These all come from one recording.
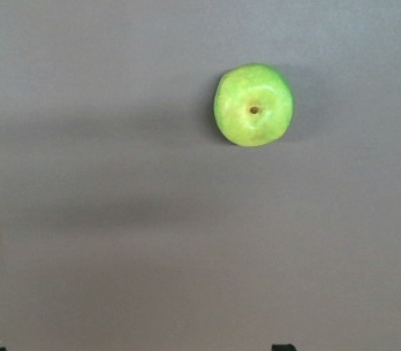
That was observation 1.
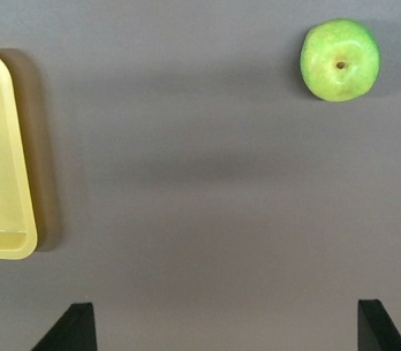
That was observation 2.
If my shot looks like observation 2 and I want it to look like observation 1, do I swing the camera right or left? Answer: right
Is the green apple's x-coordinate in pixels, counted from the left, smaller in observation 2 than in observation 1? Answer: no
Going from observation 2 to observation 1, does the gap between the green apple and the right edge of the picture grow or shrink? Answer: grow
